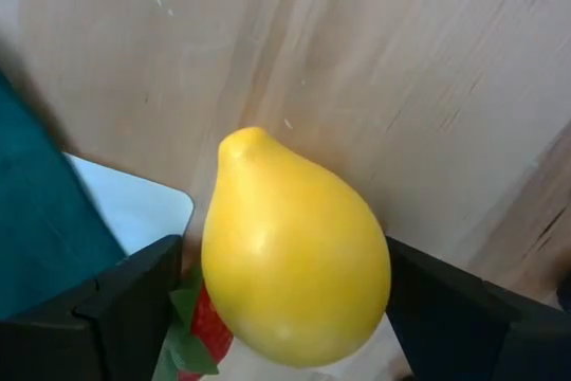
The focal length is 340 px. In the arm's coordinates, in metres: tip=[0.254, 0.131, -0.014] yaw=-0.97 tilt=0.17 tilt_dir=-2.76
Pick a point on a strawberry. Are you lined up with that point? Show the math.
Strawberry: pixel (212, 329)
Going straight down, the gripper lands at: (284, 253)
Offset right in the image ≈ -0.022 m
Offset up in the image ≈ -0.016 m
Image right, in the arm's axes = (cos(yaw), sin(yaw)) = (cos(-0.97), sin(-0.97)) = (0.565, -0.825)
Image up, in the arm's axes = (-sin(yaw), cos(yaw)) = (0.825, 0.565)
Move = offset right × image right + offset up × image up = -0.022 × (0.565, -0.825) + (-0.016) × (0.825, 0.565) = (-0.026, 0.009) m
New position = tip + move = (0.254, 0.131) + (-0.026, 0.009) = (0.228, 0.140) m
Distance to move = √((-0.026)² + 0.009²) = 0.028 m
Lined up (within 0.02 m)? 0.028 ≥ 0.02, so no
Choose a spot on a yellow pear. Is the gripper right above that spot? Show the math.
Yellow pear: pixel (293, 265)
Going straight down, the gripper lands at: (284, 253)
Offset right in the image ≈ -0.001 m
Offset up in the image ≈ 0.020 m (measured in the arm's xy plane; from this camera angle, the point appears below the landing spot)
Image right, in the arm's axes = (cos(yaw), sin(yaw)) = (cos(-0.97), sin(-0.97)) = (0.565, -0.825)
Image up, in the arm's axes = (-sin(yaw), cos(yaw)) = (0.825, 0.565)
Move = offset right × image right + offset up × image up = -0.001 × (0.565, -0.825) + 0.020 × (0.825, 0.565) = (0.016, 0.012) m
New position = tip + move = (0.254, 0.131) + (0.016, 0.012) = (0.270, 0.143) m
Distance to move = √(0.016² + 0.012²) = 0.02000 m
Lined up (within 0.02 m)? 0.02000 ≥ 0.02, so no
